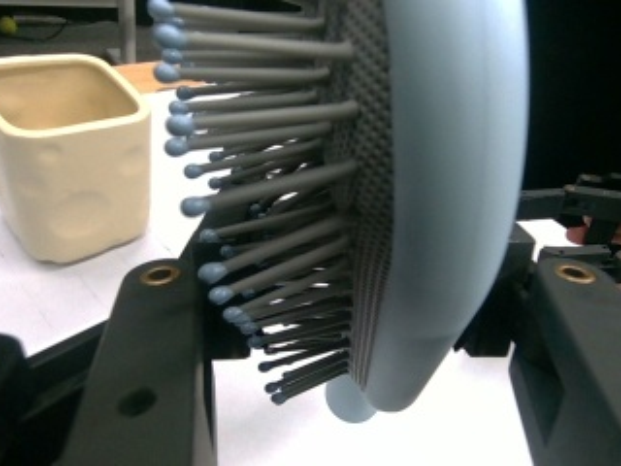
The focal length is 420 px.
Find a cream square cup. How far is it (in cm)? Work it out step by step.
Location: (57, 111)
Endpoints: (41, 56), (102, 251)
Apparent span = sqrt((102 - 41)^2 + (251 - 56)^2) = 204 px
Real span: about 12.7 cm
Depth = focal length * real span / apparent span = 420 * 12.7 / 204 = 26.1 cm
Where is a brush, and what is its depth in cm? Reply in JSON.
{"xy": [359, 123], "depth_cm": 6.2}
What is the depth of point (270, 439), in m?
0.247
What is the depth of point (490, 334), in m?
0.092
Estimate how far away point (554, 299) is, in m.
0.073
